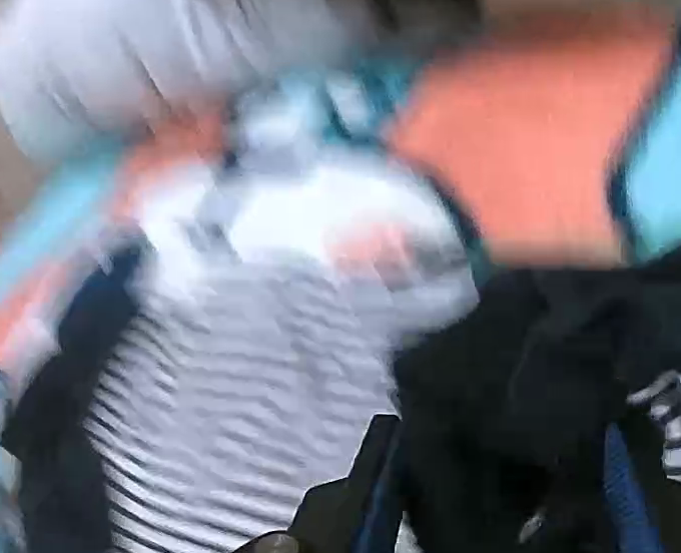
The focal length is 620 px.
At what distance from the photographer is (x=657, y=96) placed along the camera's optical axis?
0.692 feet

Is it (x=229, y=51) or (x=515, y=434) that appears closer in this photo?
(x=515, y=434)

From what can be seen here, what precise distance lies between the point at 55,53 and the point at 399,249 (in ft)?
1.149

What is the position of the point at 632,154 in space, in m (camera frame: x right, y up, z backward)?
(0.104, 0.045, -0.201)

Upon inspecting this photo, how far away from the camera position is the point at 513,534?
110 mm

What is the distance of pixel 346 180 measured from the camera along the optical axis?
28.6cm

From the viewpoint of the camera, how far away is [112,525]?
19.2 cm

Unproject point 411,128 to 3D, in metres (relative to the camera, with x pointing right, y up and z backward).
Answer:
(0.032, 0.069, -0.284)

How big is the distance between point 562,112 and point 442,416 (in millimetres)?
164

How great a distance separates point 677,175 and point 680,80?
0.179 feet

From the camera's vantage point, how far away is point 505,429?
11.1 centimetres

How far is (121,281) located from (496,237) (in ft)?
0.758

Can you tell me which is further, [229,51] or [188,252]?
[229,51]

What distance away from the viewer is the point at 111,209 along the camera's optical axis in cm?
43.8

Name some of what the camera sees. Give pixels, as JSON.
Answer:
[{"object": "pants", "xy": [275, 372]}]

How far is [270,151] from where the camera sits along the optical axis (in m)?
0.351

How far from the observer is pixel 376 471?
0.327ft

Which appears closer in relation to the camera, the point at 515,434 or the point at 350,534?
the point at 350,534
